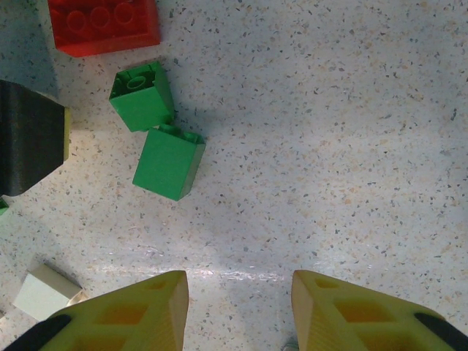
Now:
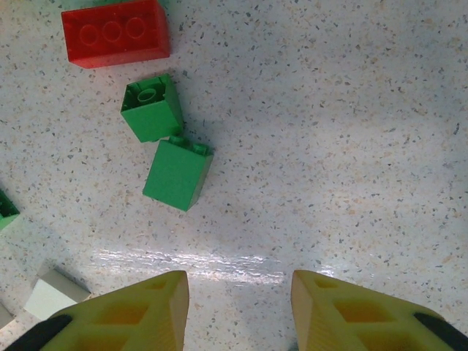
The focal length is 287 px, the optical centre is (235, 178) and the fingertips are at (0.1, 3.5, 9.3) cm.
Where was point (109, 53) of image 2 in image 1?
[97, 40]
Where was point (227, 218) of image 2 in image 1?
[220, 209]
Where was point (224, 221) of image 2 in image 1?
[217, 213]
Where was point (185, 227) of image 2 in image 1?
[177, 218]
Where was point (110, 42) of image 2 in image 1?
[98, 28]
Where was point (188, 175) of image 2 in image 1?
[179, 165]
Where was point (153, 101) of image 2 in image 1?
[143, 87]
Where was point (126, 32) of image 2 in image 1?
[115, 18]
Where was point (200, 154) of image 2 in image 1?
[191, 142]
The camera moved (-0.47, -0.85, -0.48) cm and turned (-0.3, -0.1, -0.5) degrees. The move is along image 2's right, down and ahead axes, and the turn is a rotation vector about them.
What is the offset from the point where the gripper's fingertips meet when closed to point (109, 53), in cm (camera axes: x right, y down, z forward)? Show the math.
In image 1: (97, 40)
Lens distortion: small
Corrected for the turn = (97, 40) rotated by (0.3, 0.1, 0.5) degrees = (98, 37)
Shift in y = 37 − 53 = -16 px
Pixels from centre = 37 − 178 = -141 px
Depth = (focal length × move down − pixels from centre × move ahead) ÷ shift = (287 × (-0.85) − (-141) × (-0.48)) ÷ (-16) = (-243.95 − 67.68) ÷ (-16) = -311.63 ÷ (-16) = 19.5 cm
Right of the camera ≈ -8.7 cm
Down from the camera ≈ -8.6 cm
From the fingertips = (right, down, depth) − fingertips = (-8.7, -8.6, 19.5) − (0.1, 3.5, 9.3) = (-8.8, -12.1, 10.2) cm
Would the fingertips close on that exact spot? no
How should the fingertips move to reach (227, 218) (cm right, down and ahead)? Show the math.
In image 1: (220, 209)
Lens distortion: small
Corrected for the turn = (220, 209) rotated by (0.3, 0.1, 0.5) degrees = (220, 207)
Shift in y = 207 − 218 = -11 px
Pixels from centre = 207 − 178 = 29 px
Depth = (focal length × move down − pixels from centre × move ahead) ÷ shift = (287 × (-0.85) − 29 × (-0.48)) ÷ (-11) = (-243.95 − (-13.92)) ÷ (-11) = -230.03 ÷ (-11) = 20.9 cm
Right of the camera = (x − centre x) × depth ÷ focal length = (227 − 235) × 20.9 ÷ 287 = -0.6 cm
Down from the camera = (y − centre y) × depth ÷ focal length = (218 − 178) × 20.9 ÷ 287 = 2.9 cm
From the fingertips = (right, down, depth) − fingertips = (-0.6, 2.9, 20.9) − (0.1, 3.5, 9.3) = (-0.7, -0.6, 11.6) cm
Would the fingertips close on that exact spot? no
